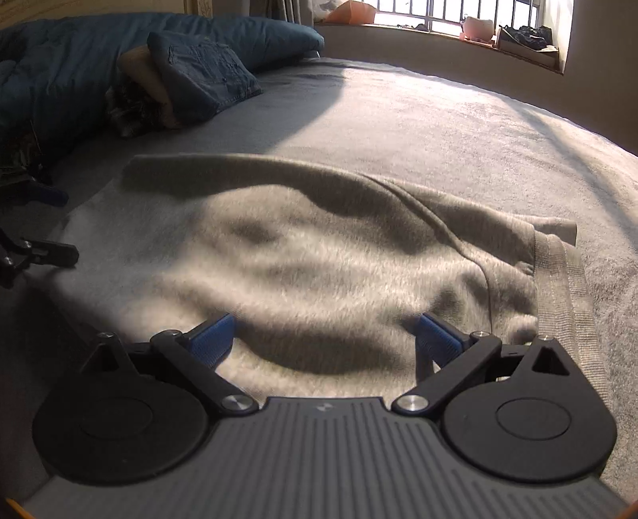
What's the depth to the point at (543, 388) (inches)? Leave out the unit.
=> 2.0
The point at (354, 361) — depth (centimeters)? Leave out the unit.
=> 14.6
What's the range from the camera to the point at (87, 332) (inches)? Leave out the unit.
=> 5.9
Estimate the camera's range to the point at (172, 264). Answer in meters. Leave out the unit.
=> 0.204
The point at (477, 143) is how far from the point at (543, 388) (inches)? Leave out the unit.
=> 17.2
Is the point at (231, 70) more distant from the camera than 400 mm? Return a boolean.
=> True
